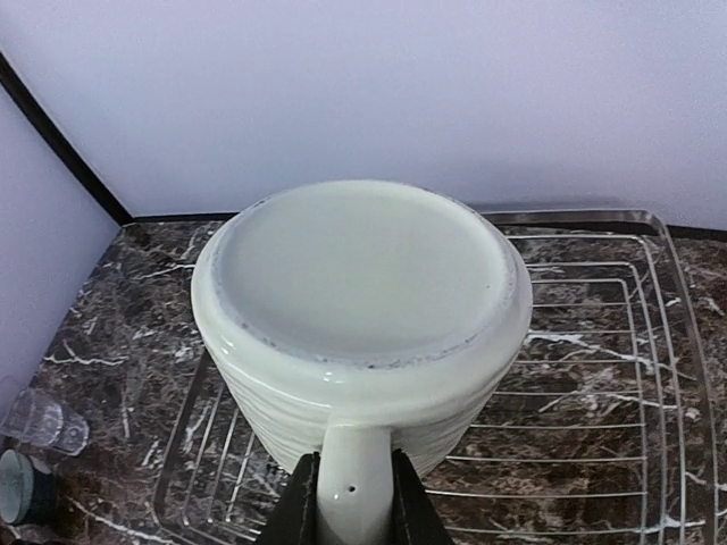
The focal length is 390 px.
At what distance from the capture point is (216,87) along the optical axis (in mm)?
465

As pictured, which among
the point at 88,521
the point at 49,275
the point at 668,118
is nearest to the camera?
the point at 668,118

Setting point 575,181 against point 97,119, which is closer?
point 575,181

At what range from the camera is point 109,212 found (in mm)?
775

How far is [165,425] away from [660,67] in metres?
0.687

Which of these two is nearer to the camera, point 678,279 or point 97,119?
point 678,279

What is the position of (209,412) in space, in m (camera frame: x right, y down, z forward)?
(-0.172, 0.167, 0.425)

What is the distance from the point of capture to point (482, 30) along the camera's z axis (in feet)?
1.002

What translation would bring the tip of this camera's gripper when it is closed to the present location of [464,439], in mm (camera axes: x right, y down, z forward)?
(99, 98, 225)

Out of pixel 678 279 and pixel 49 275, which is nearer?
pixel 678 279

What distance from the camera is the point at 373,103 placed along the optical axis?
421mm

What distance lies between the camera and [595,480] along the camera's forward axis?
0.253m

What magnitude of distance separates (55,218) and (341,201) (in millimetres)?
824

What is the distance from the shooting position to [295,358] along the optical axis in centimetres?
8.6

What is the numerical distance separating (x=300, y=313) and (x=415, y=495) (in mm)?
51

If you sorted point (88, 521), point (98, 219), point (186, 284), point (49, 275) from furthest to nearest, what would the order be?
point (98, 219) > point (49, 275) > point (186, 284) > point (88, 521)

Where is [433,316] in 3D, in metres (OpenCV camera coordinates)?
(0.020, 0.010, 0.094)

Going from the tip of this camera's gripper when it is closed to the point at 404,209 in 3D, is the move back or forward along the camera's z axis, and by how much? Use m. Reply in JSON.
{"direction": "forward", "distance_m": 0.029}

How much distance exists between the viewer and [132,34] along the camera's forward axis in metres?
0.413

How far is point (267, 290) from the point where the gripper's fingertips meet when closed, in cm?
5.3

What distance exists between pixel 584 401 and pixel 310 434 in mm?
314

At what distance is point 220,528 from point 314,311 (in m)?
0.372

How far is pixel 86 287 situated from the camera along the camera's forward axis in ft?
2.335

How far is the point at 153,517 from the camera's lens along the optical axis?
14.10 inches

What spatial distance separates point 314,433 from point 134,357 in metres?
0.558

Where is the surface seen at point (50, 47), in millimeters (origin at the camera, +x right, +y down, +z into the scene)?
(-526, -394, 454)

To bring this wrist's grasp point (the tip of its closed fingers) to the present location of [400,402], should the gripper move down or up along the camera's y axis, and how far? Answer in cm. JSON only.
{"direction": "up", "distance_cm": 2.4}
